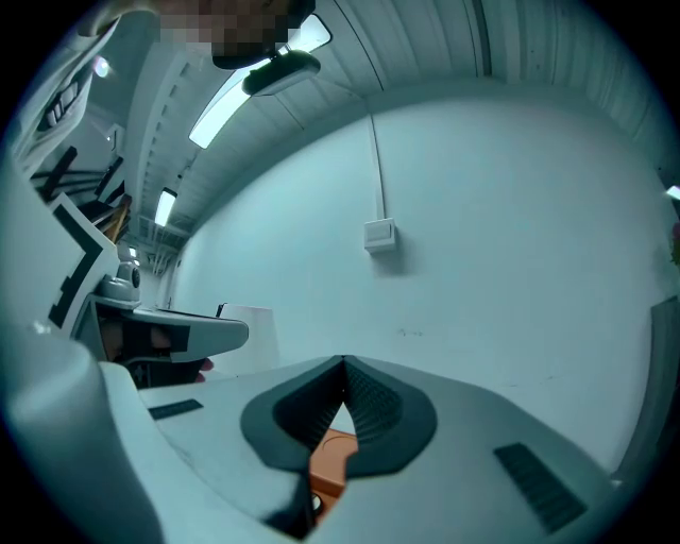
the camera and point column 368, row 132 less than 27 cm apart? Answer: Nope.
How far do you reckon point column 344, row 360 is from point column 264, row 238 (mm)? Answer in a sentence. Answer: Between point column 344, row 360 and point column 264, row 238, the distance is 862 mm.
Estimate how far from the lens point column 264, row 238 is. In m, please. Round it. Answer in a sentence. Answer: From the lens, point column 264, row 238 is about 0.81 m away.
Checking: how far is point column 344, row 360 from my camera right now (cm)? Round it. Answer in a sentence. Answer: Point column 344, row 360 appears at a camera distance of 10 cm.
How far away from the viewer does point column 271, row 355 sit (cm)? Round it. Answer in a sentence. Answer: In this image, the depth of point column 271, row 355 is roughly 38 cm.
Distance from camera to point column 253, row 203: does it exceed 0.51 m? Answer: Yep.
